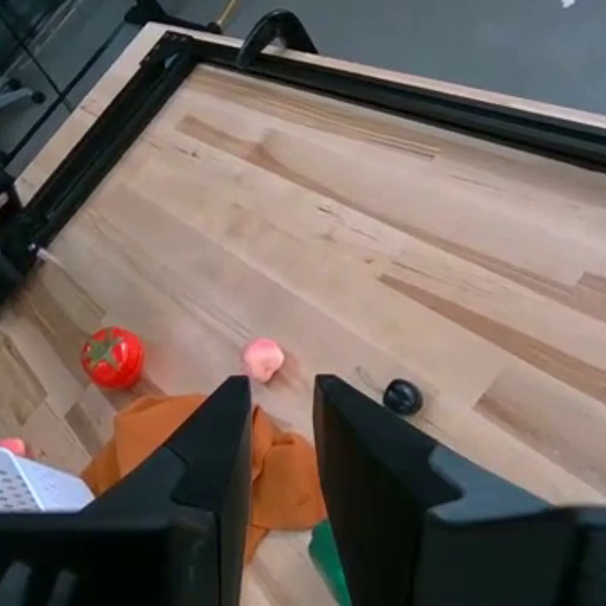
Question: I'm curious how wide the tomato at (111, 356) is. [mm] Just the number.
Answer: 53

